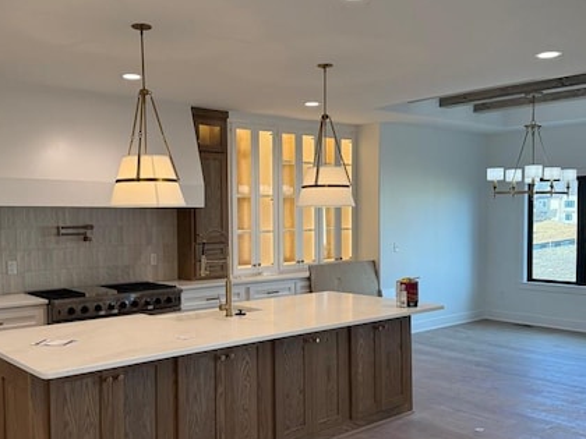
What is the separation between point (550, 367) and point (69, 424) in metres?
4.92

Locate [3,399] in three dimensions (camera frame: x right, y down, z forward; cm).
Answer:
(-151, 94, 321)

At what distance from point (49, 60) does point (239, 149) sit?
2.64 m

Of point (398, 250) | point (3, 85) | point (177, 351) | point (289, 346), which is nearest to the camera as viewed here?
point (177, 351)

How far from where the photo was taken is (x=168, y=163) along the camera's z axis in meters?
3.32

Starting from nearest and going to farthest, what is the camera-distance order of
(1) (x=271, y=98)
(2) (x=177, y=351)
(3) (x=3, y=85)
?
1. (2) (x=177, y=351)
2. (3) (x=3, y=85)
3. (1) (x=271, y=98)

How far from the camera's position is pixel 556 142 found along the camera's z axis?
8341 mm

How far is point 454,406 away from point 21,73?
421 cm

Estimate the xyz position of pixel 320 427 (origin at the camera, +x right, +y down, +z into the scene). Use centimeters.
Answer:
(18, 140, 420)

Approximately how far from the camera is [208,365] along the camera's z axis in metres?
3.59

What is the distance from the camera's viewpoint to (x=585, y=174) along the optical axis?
26.4 feet

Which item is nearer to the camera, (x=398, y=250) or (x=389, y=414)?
(x=389, y=414)

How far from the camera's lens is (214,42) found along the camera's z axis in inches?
155

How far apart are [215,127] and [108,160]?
4.30ft

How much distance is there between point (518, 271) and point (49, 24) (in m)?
7.12

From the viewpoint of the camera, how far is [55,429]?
2971 millimetres

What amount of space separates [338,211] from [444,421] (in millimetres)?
3474

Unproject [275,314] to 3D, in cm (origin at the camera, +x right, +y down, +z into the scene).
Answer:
(-12, 65, 431)

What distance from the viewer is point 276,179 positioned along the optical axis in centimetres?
692

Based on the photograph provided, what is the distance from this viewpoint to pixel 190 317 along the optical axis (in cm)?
413

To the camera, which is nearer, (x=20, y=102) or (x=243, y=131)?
(x=20, y=102)

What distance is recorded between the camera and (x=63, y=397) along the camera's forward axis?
9.86ft
